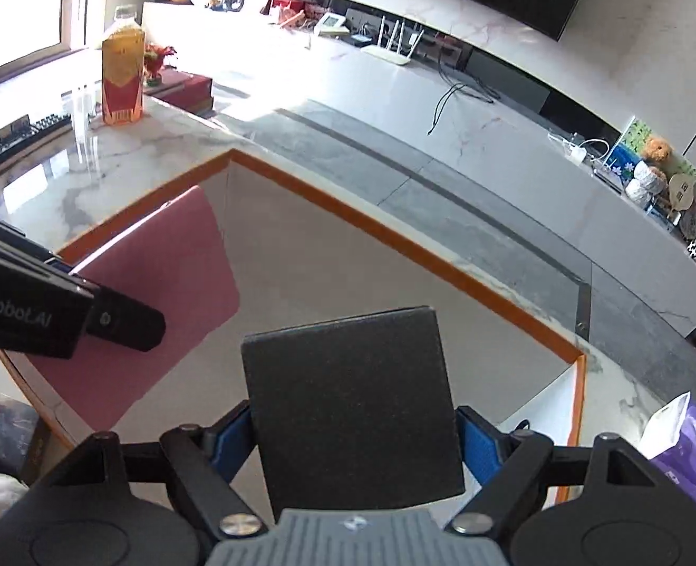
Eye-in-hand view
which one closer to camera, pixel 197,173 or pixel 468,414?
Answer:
Pixel 468,414
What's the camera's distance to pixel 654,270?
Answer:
1277 mm
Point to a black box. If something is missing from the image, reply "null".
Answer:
349,404
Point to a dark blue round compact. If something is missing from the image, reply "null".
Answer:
null
